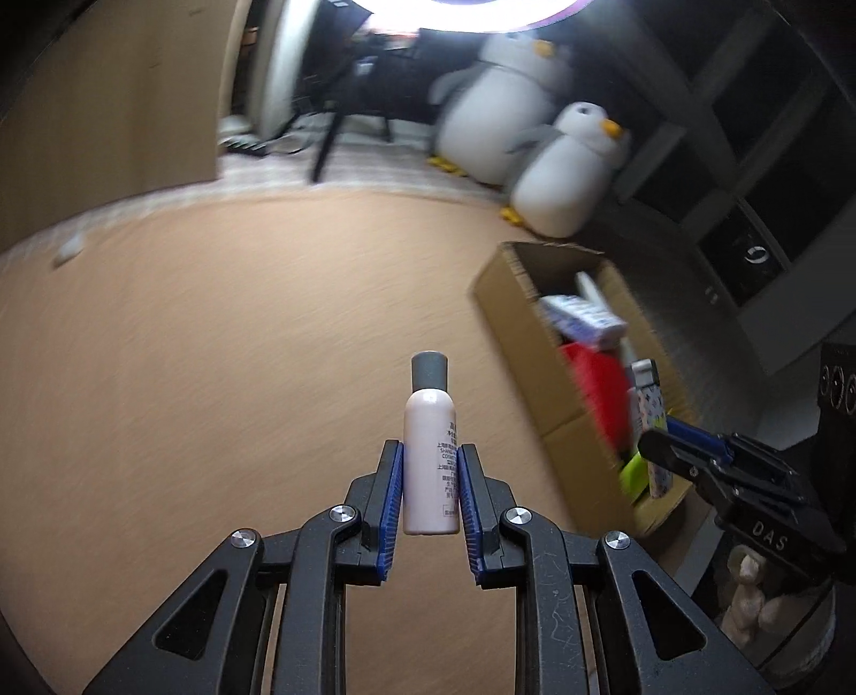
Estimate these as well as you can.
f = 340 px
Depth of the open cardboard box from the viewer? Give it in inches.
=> 9 in
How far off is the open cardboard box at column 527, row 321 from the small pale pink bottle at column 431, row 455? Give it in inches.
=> 6 in
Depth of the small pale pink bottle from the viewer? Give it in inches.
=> 4 in
